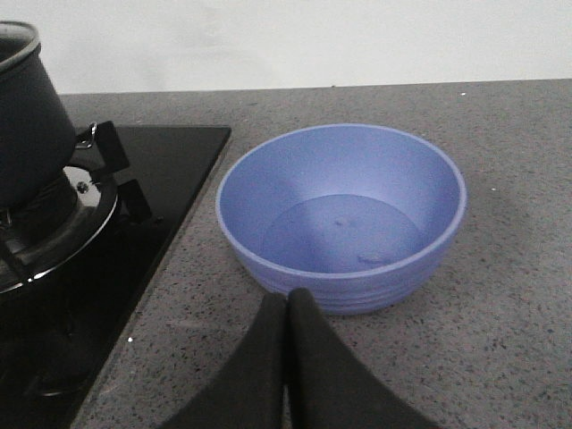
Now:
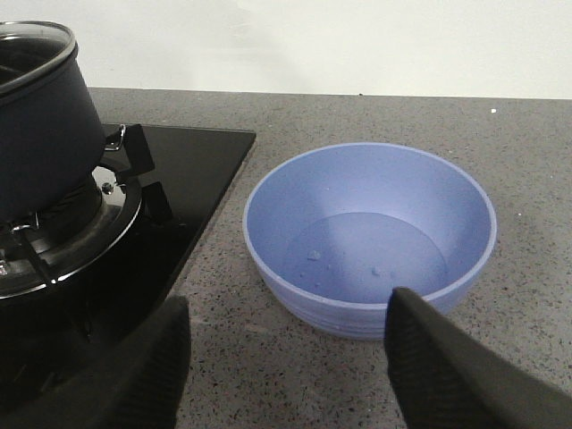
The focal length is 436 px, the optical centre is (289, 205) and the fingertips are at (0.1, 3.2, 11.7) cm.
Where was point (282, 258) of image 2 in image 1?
[260, 242]
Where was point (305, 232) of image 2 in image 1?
[282, 217]
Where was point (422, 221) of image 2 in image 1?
[396, 198]
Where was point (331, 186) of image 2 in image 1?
[305, 170]
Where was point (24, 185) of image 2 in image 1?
out of view
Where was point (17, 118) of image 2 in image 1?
out of view
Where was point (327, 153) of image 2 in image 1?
[298, 136]
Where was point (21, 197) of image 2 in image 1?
out of view
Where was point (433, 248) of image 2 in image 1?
[408, 223]
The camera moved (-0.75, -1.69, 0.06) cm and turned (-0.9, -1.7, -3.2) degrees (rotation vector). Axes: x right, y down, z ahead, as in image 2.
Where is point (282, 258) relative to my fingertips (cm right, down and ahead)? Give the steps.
Match in image 1: (260, 242)
Lens distortion: small
Without the rotation = (260, 242) rotated by (0.9, 1.7, 3.2) degrees = (271, 234)
Disparity in y = 234 - 258 = -24 px
Pixels from centre = 234 - 205 = 29 px
Depth = (focal length * move down - pixels from centre * move ahead) / disparity = (436 * (-1.69) - 29 * 0.06) / (-24) = (-736.84 - 1.74) / (-24) = -738.58 / (-24) = 30.8 cm
Right of the camera = (x - centre x) * depth / focal length = (282 - 289) * 30.8 / 436 = -0.5 cm
Down from the camera = (y - centre y) * depth / focal length = (258 - 205) * 30.8 / 436 = 3.7 cm
Offset = (right, down, depth) - fingertips = (-0.5, 3.7, 30.8) - (0.1, 3.2, 11.7) = (-0.6, 0.5, 19.1) cm
Between the fingers? no
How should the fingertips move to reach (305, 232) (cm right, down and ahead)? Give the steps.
Match in image 1: (282, 217)
Lens distortion: small
Without the rotation = (282, 217) rotated by (0.9, 1.7, 3.2) degrees = (294, 210)
Disparity in y = 210 - 232 = -22 px
Pixels from centre = 210 - 205 = 5 px
Depth = (focal length * move down - pixels from centre * move ahead) / disparity = (436 * (-1.69) - 5 * 0.06) / (-22) = (-736.84 - 0.3) / (-22) = -737.14 / (-22) = 33.5 cm
Right of the camera = (x - centre x) * depth / focal length = (305 - 289) * 33.5 / 436 = 1.2 cm
Down from the camera = (y - centre y) * depth / focal length = (232 - 205) * 33.5 / 436 = 2.1 cm
Offset = (right, down, depth) - fingertips = (1.2, 2.1, 33.5) - (0.1, 3.2, 11.7) = (1.1, -1.1, 21.8) cm
Between the fingers? no
